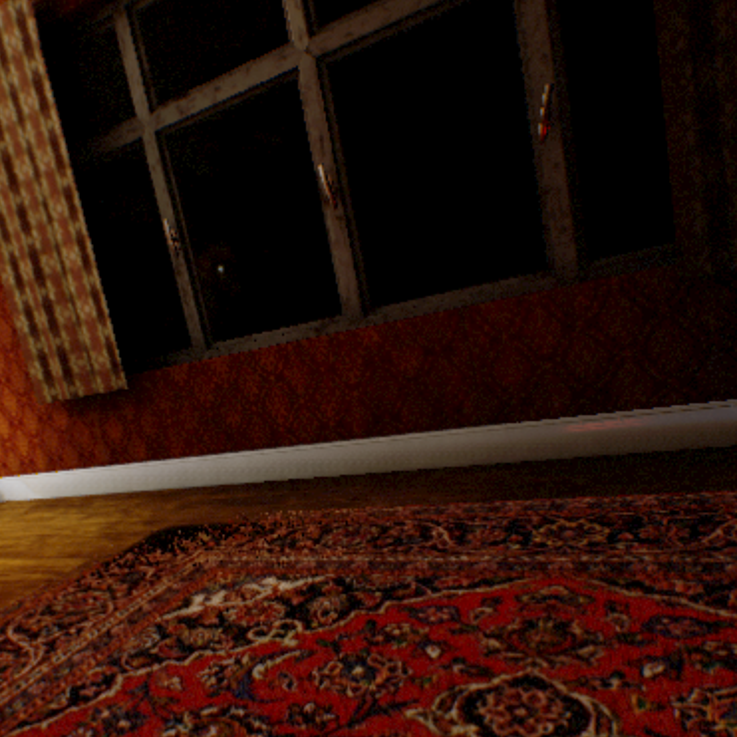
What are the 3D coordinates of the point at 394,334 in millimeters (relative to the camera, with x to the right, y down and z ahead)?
(90, -124, 2763)

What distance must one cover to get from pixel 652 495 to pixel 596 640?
2.80 ft

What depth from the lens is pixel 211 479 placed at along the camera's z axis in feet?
10.6

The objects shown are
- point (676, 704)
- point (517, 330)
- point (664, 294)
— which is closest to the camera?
point (676, 704)

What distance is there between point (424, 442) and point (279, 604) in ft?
4.30

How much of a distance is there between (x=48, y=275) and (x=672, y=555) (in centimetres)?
311

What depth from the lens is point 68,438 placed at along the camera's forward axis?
357 cm

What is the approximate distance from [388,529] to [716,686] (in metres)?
1.13

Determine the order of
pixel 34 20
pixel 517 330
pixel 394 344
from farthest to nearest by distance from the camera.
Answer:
pixel 34 20
pixel 394 344
pixel 517 330

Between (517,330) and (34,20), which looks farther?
(34,20)

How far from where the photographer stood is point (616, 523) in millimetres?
1804

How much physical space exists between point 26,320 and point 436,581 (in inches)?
113

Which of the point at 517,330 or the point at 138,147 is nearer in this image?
the point at 517,330

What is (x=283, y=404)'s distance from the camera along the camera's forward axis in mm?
3008

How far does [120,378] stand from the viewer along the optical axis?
3202mm

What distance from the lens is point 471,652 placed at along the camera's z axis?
4.05ft

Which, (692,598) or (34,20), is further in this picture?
(34,20)

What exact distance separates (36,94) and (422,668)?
10.4 ft

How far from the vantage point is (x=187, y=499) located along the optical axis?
302cm

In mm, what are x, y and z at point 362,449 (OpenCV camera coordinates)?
(-41, 384, 2887)

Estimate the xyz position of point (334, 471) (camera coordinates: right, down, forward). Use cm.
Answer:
(-17, 50, 295)

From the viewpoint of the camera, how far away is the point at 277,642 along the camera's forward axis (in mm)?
1391

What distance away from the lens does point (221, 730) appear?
3.56 feet
